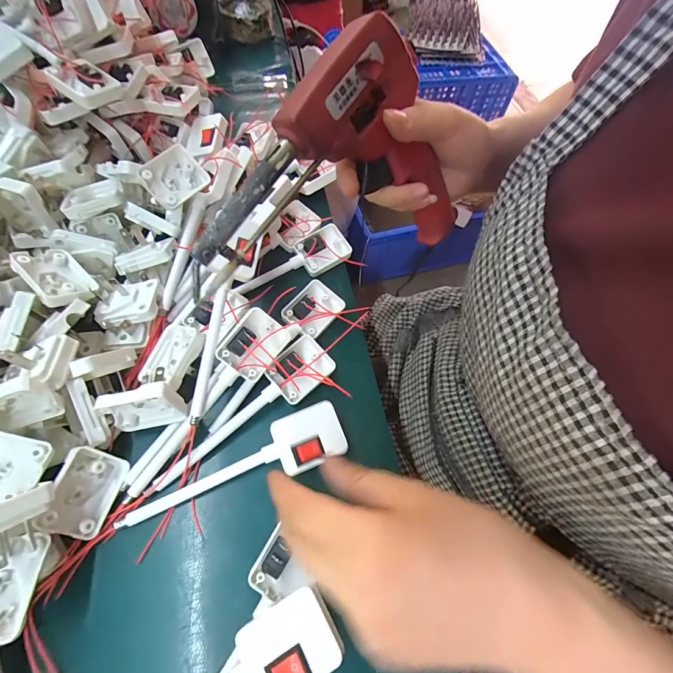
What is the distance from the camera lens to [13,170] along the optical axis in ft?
0.901

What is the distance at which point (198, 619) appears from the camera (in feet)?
0.704

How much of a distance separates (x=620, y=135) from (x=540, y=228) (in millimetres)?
53

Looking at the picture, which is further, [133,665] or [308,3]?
[308,3]

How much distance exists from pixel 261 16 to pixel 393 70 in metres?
0.482

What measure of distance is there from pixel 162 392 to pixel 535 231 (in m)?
0.235

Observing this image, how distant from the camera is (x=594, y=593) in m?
0.152

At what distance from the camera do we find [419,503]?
0.567ft

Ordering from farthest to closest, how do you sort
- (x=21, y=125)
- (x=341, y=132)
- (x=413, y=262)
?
1. (x=413, y=262)
2. (x=21, y=125)
3. (x=341, y=132)

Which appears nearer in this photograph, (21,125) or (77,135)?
(21,125)

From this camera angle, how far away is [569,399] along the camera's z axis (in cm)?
15.3

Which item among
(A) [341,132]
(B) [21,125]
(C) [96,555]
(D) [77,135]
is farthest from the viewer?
(D) [77,135]

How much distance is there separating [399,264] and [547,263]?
3.260 feet

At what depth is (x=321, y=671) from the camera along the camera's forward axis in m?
0.182

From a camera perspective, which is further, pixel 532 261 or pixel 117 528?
pixel 117 528

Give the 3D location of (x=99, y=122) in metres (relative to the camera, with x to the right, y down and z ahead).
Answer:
(-0.225, -0.203, 0.330)

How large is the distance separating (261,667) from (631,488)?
0.191m

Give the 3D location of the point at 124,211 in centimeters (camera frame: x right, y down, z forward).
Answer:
(-18.5, -11.0, 30.8)

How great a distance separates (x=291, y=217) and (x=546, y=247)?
0.241 metres

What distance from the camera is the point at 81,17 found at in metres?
0.285

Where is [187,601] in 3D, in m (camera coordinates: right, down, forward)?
(-0.091, 0.161, 0.220)

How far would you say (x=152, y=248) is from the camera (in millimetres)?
304

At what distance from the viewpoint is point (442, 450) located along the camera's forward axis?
316 millimetres
